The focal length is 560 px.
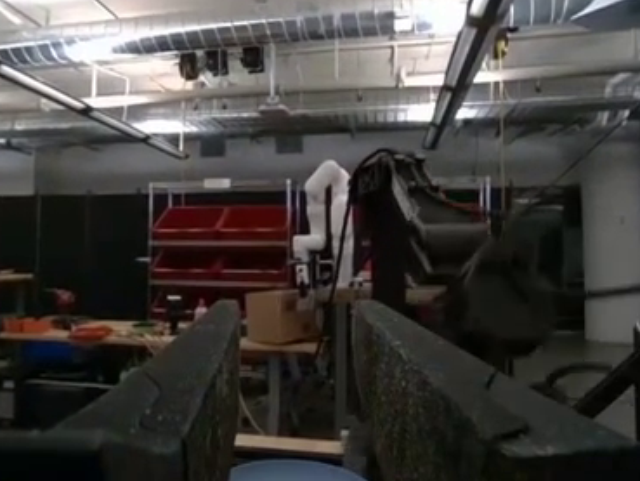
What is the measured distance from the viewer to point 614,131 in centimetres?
498.5

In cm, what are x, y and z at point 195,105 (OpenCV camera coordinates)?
(-109.5, -118.1, 479.1)

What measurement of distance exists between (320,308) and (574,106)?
3.260m

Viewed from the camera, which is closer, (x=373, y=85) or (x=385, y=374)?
(x=385, y=374)

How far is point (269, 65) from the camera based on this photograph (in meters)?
4.300

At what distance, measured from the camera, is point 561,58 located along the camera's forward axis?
4.230 metres

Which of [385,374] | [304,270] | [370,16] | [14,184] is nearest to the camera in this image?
[385,374]

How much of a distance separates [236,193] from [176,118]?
2.823ft

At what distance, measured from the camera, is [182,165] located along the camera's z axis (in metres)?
5.044

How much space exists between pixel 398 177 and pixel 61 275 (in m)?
4.198

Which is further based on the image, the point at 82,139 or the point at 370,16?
the point at 82,139

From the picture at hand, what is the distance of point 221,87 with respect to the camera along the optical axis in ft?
14.737

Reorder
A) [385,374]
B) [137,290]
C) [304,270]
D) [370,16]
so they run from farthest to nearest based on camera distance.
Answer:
[137,290]
[370,16]
[304,270]
[385,374]

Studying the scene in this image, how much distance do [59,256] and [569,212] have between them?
424.9cm

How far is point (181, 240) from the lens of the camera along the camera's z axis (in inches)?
162.26

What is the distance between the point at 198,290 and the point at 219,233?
1.529 feet

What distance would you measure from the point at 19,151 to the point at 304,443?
5.134 metres

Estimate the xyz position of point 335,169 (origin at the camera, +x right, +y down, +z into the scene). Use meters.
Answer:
(0.071, -0.363, 2.888)

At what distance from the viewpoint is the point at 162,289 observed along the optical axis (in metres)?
3.948

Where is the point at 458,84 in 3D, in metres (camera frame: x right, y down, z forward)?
(0.893, -1.022, 3.774)

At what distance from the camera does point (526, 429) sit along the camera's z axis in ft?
0.208

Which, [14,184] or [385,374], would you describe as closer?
[385,374]

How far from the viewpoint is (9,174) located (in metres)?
4.911
